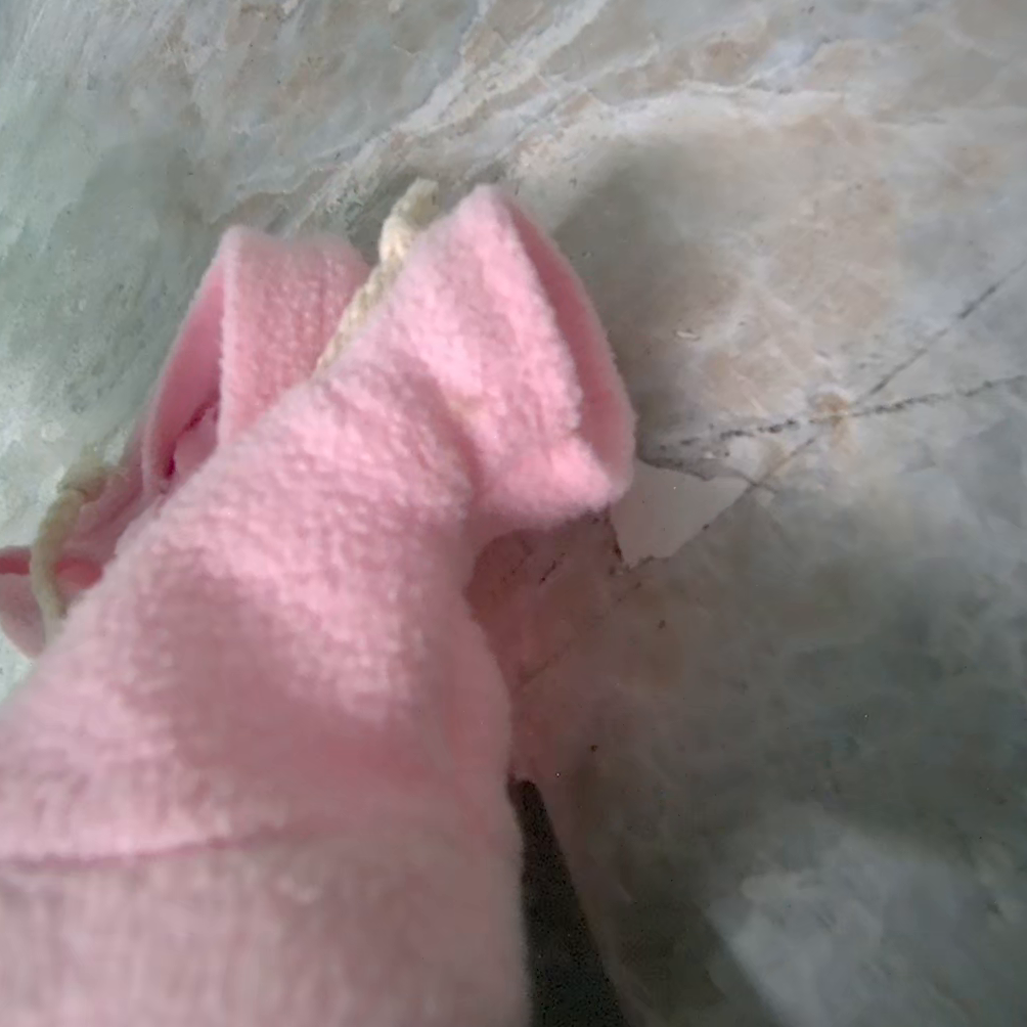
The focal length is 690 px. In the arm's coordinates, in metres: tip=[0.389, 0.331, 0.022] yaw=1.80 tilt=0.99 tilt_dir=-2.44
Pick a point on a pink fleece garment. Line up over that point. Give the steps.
Pink fleece garment: pixel (213, 845)
Where the gripper would land: (475, 818)
Error right in the picture ≈ 0.005 m (as if seen from straight overhead; perspective puts the point's pixel left of the landing spot)
Error up in the picture ≈ 0.003 m
Picture right, in the arm's axes = (cos(yaw), sin(yaw)) = (cos(1.80), sin(1.80)) = (-0.227, 0.974)
Picture up, in the arm's axes = (-sin(yaw), cos(yaw)) = (-0.974, -0.227)
Move = error right × picture right + error up × picture up = 0.005 × (-0.227, 0.974) + 0.003 × (-0.974, -0.227) = (-0.004, 0.004) m
Goal = tip + move = (0.389, 0.331) + (-0.004, 0.004) = (0.385, 0.335) m
Length of the move = √((-0.004)² + 0.004²) = 0.006 m
Already lined up (within 0.02 m)? 0.006 < 0.02, so yes
